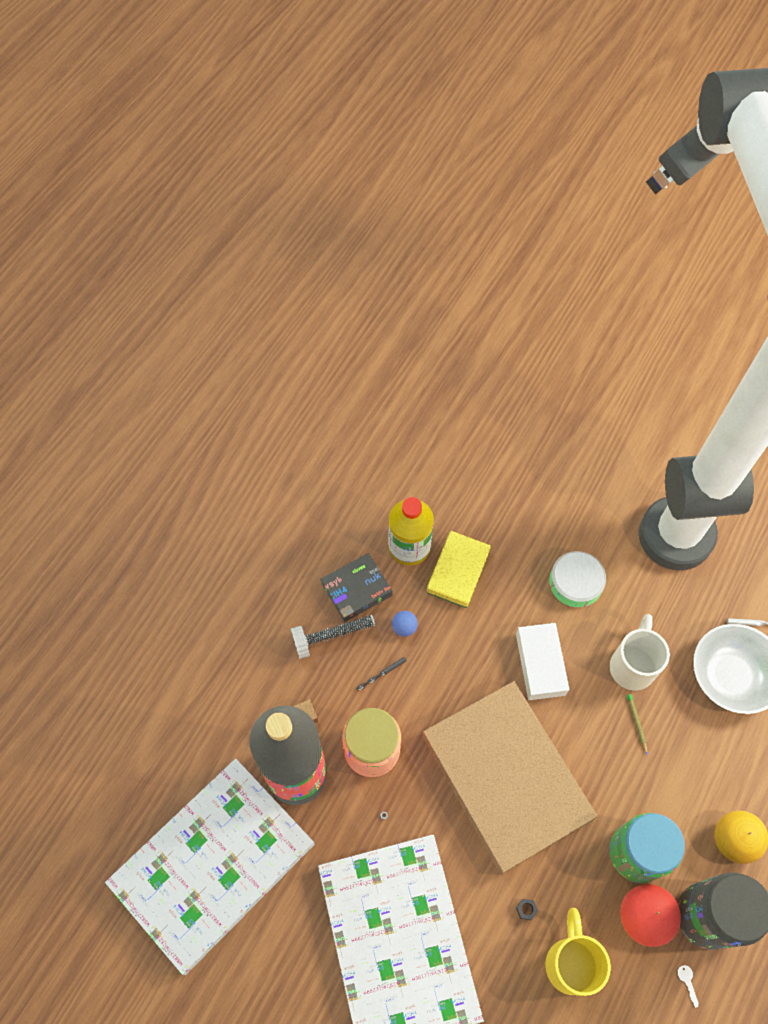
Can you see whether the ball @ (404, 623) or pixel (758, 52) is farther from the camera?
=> Pixel (758, 52).
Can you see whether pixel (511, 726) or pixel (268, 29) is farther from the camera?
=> Pixel (268, 29).
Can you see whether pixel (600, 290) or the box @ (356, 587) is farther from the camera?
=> Pixel (600, 290).
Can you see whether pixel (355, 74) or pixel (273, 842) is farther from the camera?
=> Pixel (355, 74).
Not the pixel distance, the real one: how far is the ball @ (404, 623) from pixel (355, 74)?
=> 1.20 m.
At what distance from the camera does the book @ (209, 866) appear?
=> 1.45 m.
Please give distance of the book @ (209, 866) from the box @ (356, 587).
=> 0.46 m.
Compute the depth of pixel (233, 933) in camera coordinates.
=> 1.44 m.
